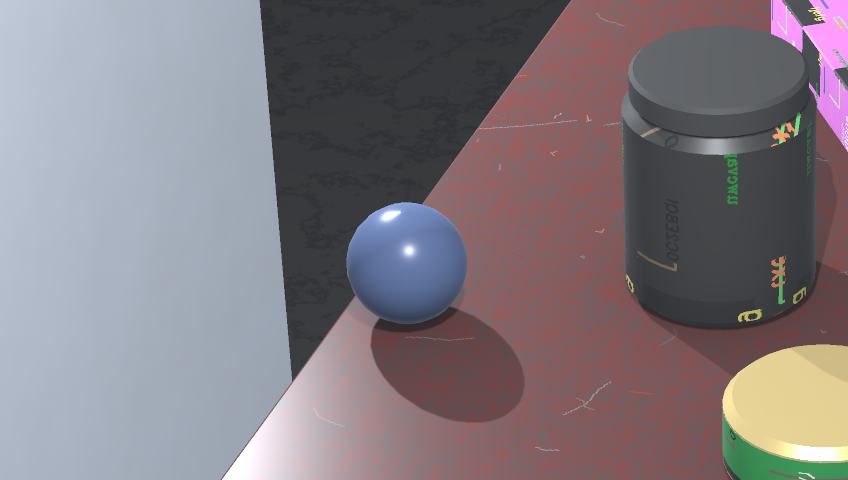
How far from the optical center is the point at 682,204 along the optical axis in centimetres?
154.9

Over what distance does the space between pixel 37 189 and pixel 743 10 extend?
0.381 meters

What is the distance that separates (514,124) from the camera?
1752 millimetres

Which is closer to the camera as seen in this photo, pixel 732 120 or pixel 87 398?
pixel 732 120

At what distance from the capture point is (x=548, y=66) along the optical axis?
1.801 meters

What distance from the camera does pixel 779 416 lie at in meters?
1.461

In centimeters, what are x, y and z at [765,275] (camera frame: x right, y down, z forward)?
(15.2, 1.6, 156.8)

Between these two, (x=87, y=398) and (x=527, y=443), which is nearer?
(x=527, y=443)

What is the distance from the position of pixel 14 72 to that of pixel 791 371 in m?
0.486

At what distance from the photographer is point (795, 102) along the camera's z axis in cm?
153.9

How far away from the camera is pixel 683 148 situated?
1.535 m

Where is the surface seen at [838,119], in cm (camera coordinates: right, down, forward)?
(20.3, -5.9, 171.7)

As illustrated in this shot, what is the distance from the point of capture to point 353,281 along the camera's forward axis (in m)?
1.583

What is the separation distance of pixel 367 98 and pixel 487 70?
0.411 feet

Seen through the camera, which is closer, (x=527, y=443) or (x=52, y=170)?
(x=527, y=443)

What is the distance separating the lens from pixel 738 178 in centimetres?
153.7

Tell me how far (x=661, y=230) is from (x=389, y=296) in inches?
4.92

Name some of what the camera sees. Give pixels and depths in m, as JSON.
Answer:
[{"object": "ball", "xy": [407, 263], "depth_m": 1.566}]
